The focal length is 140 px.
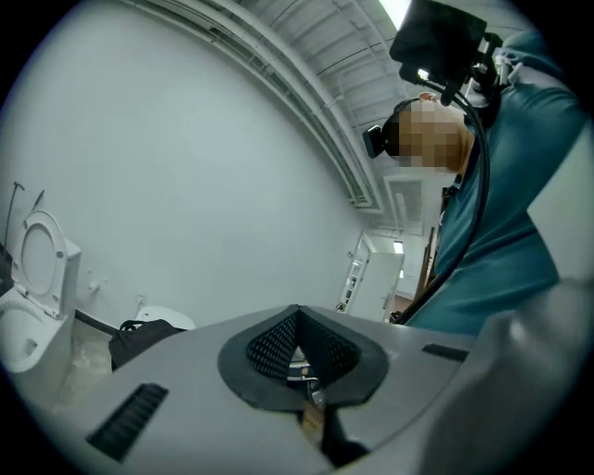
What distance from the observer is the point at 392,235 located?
2476 millimetres

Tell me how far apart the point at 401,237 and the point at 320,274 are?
190.8cm

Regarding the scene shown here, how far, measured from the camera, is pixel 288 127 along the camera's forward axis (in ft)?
4.010

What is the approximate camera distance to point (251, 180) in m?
1.074

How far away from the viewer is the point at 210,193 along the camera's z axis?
88.3cm

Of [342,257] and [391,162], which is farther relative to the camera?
[342,257]

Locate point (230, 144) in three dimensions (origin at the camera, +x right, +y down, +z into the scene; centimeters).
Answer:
(-51.7, -73.3, 91.4)

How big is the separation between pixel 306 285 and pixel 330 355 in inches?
64.89

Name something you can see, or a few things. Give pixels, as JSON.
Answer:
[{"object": "backpack", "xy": [144, 338]}]

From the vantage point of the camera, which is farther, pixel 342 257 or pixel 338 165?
pixel 342 257

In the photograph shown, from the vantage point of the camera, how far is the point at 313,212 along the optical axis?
5.140 ft

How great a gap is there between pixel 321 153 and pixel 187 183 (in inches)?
58.22

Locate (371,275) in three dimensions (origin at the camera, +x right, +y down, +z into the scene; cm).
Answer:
(156.2, 77.7, 268.1)

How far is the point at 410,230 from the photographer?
2.127 m

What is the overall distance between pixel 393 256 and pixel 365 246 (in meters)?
0.619

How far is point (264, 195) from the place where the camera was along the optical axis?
1.159 meters

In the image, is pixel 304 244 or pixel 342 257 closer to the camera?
pixel 304 244

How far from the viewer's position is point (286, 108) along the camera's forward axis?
117.3 cm
